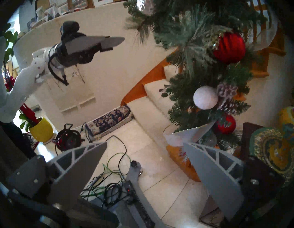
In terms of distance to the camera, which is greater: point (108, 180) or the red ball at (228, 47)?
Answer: Point (108, 180)
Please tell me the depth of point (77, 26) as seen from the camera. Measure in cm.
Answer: 23.8 cm
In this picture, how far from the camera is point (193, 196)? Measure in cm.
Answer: 76.7 cm
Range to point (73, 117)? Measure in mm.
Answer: 1512 mm
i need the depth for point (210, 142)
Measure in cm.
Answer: 45.4 cm
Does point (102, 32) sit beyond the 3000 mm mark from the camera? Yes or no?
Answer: No
